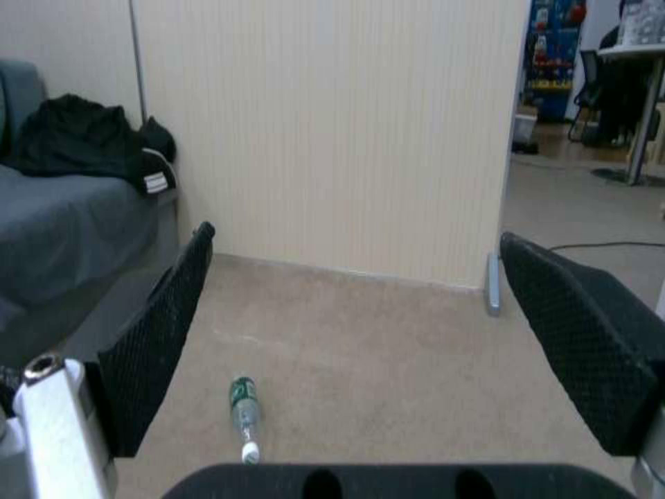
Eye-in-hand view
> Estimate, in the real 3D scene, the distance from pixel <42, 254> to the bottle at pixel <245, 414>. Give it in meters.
About 0.606 meters.
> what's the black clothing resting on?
It's on the grey upholstered seat at the left.
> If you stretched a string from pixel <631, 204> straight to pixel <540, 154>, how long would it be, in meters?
About 1.551 meters.
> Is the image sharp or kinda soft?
It's a bit soft and grainy, though the main objects are still easy to make out.
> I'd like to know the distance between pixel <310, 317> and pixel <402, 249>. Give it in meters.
About 0.393 meters.
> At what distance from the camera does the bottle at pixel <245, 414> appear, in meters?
About 0.678 meters.
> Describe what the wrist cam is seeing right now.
The view shows a beige floor in front of a pale partition, with a plastic bottle lying between two black gripper fingers. A grey sofa-like seat with dark clothing on it is on the left. Through the gap on the right there's a round-based table, a dark chair and some colorful shelving in the background.
